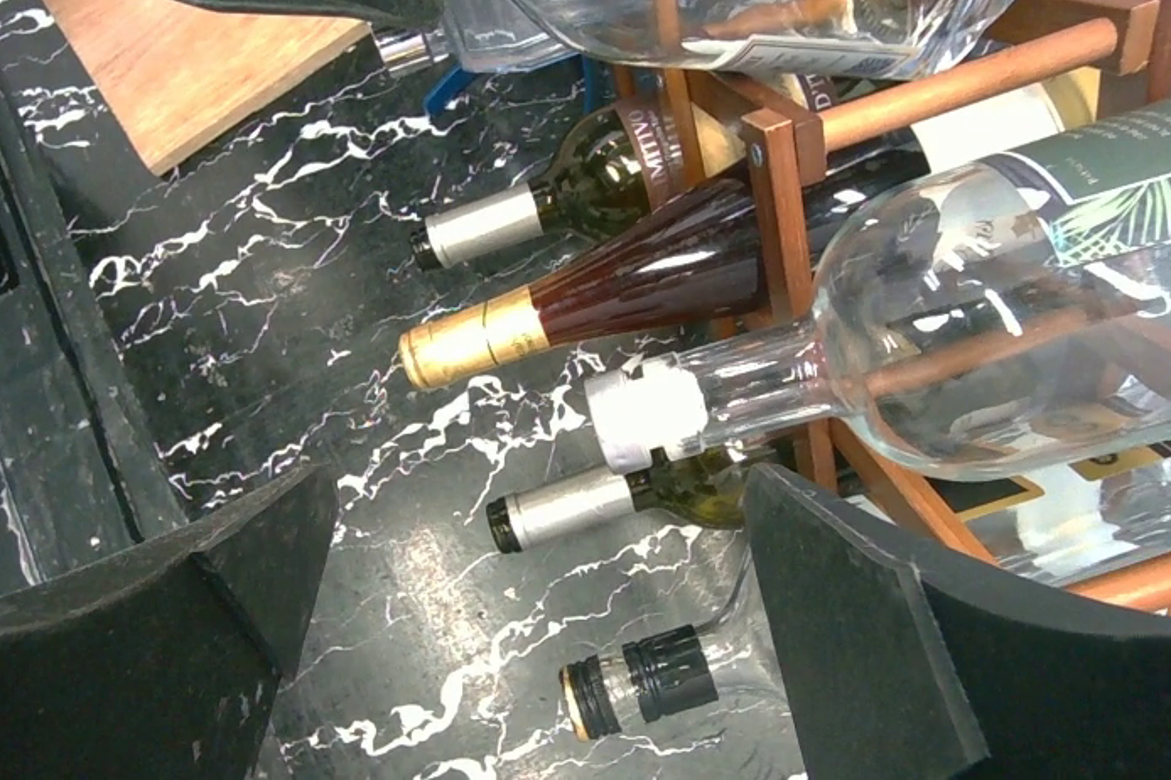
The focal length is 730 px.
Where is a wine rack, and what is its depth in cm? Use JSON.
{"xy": [1070, 27], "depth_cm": 22.4}
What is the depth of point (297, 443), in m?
0.461
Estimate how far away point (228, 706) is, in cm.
9.9
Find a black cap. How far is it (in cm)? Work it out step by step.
Location: (500, 522)
Edges: (493, 500), (510, 553)
Apparent size = √((510 - 493)² + (553 - 500)²) = 56 px
Physical size ≈ 2.6 cm
Depth = focal length · physical size / apparent size = 730 · 2.6 / 56 = 33.9 cm
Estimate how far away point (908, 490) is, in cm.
22.7
